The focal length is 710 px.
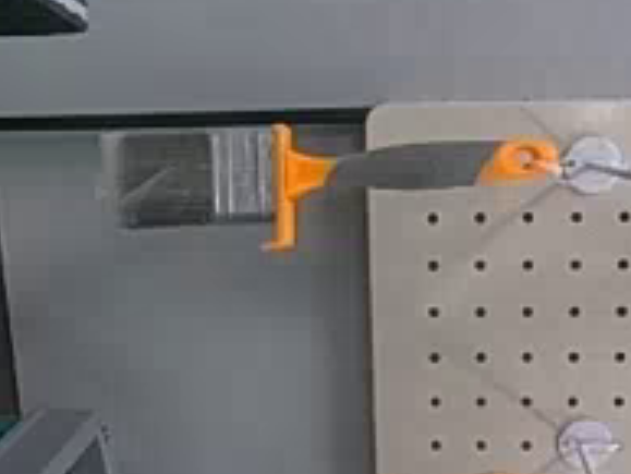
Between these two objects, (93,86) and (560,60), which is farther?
(93,86)

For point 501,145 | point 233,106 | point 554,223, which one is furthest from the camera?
point 233,106

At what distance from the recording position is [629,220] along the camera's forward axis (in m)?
0.406

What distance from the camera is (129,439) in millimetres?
524

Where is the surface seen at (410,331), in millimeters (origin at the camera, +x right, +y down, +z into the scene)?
(60, 60, 441)

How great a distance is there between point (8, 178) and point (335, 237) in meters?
0.228

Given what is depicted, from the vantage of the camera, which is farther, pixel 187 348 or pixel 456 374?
pixel 187 348

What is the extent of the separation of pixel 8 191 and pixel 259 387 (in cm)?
21.7

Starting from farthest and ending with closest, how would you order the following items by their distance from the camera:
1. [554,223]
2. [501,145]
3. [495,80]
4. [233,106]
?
1. [233,106]
2. [495,80]
3. [554,223]
4. [501,145]

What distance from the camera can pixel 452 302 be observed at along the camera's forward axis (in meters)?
0.434

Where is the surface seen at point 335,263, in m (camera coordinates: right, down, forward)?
(0.015, 0.018, 0.478)

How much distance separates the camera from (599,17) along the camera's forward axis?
43.2 centimetres

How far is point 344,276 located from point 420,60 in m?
0.148

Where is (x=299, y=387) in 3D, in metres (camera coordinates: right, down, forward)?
(-0.010, 0.104, 0.491)

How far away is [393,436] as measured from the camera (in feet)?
1.475

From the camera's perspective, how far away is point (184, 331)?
1.664 feet

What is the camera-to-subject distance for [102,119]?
48.5 centimetres

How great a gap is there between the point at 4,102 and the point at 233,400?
0.824 feet

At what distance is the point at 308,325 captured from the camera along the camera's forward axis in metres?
0.486

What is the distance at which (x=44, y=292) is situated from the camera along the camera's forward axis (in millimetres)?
528

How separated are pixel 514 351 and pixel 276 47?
248 mm

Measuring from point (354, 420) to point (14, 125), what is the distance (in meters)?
0.297

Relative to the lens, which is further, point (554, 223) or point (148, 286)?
point (148, 286)
